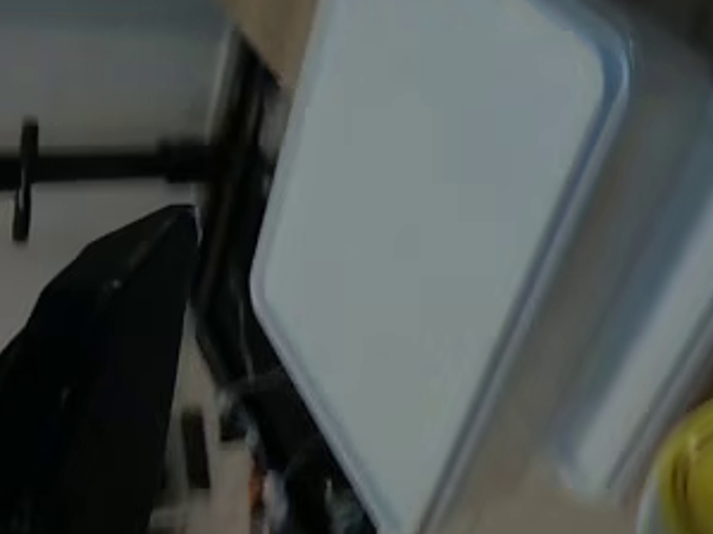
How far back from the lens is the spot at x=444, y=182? 313 mm
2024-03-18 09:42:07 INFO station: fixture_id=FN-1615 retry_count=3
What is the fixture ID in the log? FN-1615
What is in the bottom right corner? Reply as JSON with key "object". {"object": "round yellow item, partly out of view"}
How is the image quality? The image is dim and blurry.
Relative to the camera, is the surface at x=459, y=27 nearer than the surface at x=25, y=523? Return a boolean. False
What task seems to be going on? Possibly handling a white container; unclear
